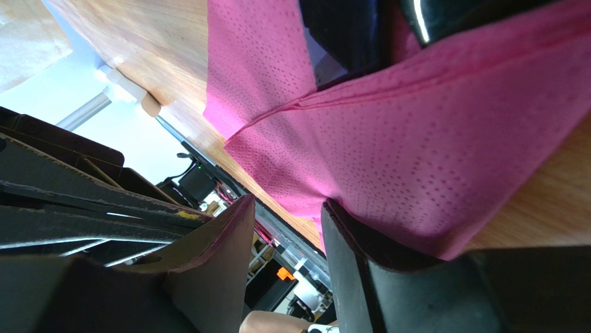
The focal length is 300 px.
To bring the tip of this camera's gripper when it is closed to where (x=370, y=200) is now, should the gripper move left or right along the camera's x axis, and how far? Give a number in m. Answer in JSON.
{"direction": "right", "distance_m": 0.025}

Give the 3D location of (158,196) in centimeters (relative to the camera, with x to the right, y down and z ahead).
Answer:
(-6.3, 1.5, 14.0)

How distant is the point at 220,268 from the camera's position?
8.2 cm

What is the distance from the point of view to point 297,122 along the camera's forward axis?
95 mm

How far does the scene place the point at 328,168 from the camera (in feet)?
0.339

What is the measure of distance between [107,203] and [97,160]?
2.37 inches

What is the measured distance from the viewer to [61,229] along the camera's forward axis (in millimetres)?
98

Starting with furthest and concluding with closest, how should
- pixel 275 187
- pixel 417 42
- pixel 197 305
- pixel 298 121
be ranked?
pixel 275 187 → pixel 298 121 → pixel 197 305 → pixel 417 42

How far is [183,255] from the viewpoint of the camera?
75 mm

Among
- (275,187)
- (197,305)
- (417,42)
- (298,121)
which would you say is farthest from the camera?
(275,187)

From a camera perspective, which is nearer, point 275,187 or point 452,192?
point 452,192

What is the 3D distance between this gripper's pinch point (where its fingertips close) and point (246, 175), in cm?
19.1

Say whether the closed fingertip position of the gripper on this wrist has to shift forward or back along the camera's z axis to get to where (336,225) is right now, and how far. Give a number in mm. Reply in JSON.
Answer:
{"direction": "back", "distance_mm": 42}

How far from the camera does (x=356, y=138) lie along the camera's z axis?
74 mm

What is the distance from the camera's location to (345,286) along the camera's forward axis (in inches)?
3.78

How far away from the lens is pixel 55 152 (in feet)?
0.441

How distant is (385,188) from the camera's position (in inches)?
3.11

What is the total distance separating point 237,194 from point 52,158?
1.413ft

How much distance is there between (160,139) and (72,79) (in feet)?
0.856

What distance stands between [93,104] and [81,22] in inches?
7.72

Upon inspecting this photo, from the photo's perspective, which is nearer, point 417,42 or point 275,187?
point 417,42

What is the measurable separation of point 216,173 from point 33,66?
0.294m

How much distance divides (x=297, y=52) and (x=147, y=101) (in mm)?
405

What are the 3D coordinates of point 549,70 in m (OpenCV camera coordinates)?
(0.030, -0.011, 0.035)

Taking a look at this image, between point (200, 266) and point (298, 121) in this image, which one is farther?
point (298, 121)

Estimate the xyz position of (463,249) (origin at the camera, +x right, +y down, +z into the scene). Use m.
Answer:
(0.048, 0.023, 0.082)

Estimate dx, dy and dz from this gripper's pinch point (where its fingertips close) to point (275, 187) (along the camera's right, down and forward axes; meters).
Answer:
(-0.008, -0.006, 0.006)
